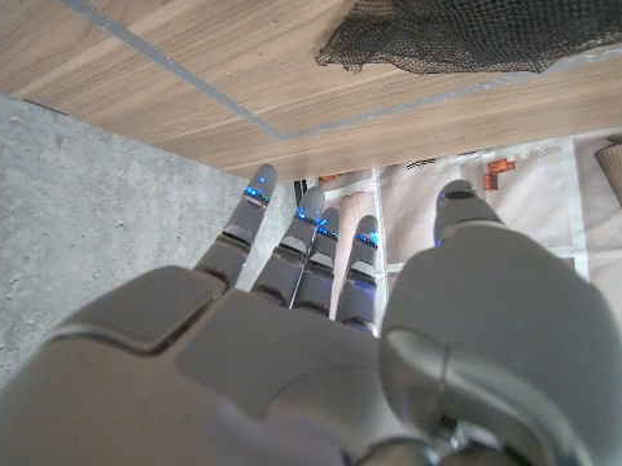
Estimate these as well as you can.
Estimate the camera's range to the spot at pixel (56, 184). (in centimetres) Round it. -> 43 cm
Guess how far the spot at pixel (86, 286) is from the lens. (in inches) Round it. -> 18 in
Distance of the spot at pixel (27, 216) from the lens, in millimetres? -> 403 mm
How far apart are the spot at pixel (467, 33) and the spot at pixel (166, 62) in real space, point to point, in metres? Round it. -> 0.31 m
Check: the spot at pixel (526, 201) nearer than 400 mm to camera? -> No
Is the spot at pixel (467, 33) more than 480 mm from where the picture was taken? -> No
